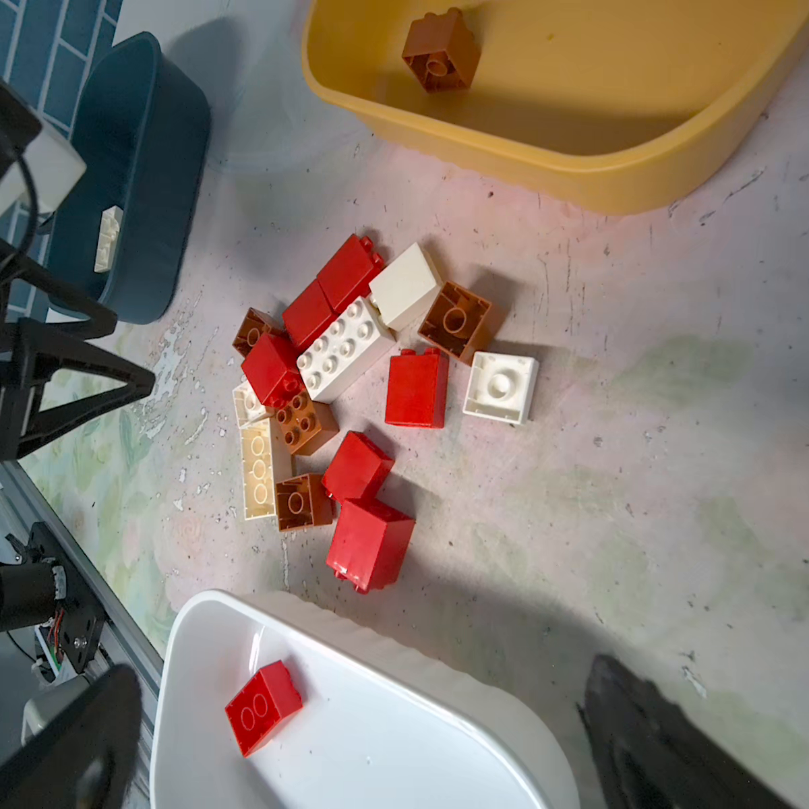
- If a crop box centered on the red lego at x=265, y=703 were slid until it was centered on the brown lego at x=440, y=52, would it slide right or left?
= right
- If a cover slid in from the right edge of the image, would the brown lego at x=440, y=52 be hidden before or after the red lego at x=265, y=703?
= before
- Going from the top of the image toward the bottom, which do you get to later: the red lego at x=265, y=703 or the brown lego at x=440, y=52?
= the red lego
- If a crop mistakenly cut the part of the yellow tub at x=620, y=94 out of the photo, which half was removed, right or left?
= right
